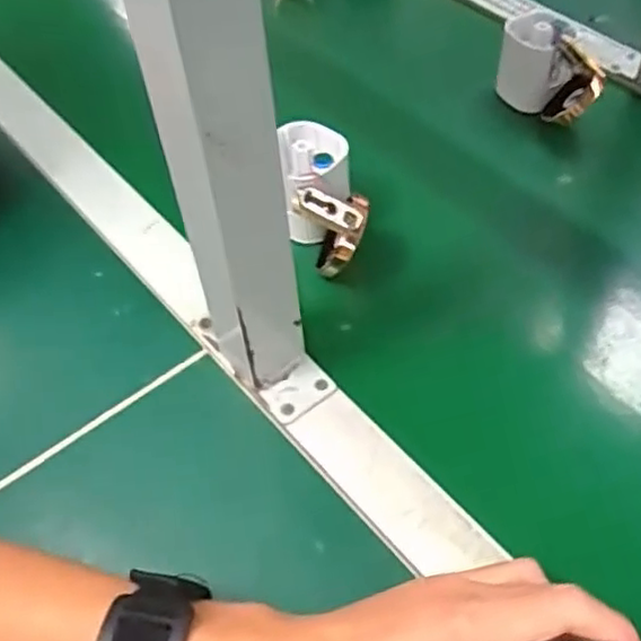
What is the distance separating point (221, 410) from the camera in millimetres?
437

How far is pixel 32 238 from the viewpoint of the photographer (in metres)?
0.538

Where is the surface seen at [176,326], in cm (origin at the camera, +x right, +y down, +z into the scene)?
(-8.8, 0.3, 47.2)

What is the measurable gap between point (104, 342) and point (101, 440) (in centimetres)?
7.2

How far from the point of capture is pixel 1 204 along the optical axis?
55.6 centimetres

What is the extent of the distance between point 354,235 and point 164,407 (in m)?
0.156

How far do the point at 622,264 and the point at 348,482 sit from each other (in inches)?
10.14

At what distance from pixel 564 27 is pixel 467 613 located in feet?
1.562

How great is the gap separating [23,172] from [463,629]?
0.468 metres

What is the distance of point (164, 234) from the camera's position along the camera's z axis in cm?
53.5

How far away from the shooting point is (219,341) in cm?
45.9

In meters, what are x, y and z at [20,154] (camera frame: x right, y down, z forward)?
(-0.231, -0.132, 0.587)

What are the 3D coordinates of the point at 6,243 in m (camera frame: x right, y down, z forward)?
(-0.220, -0.057, 0.538)

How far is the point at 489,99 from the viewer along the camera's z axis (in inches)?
24.98

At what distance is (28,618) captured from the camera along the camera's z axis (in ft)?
1.051

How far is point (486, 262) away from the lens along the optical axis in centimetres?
49.2

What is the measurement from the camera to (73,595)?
1.072 ft
